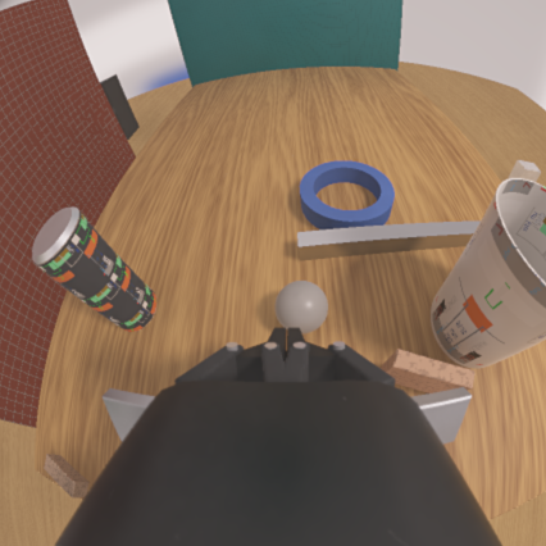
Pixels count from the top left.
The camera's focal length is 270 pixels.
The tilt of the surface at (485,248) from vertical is 1°.
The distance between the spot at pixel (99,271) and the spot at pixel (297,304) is 16 cm.
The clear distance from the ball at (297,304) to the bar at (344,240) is 4 cm.
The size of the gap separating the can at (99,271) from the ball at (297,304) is 13 cm.
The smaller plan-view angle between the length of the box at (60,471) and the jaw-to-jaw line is 15°.
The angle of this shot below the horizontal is 56°.
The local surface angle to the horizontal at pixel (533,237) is 88°.
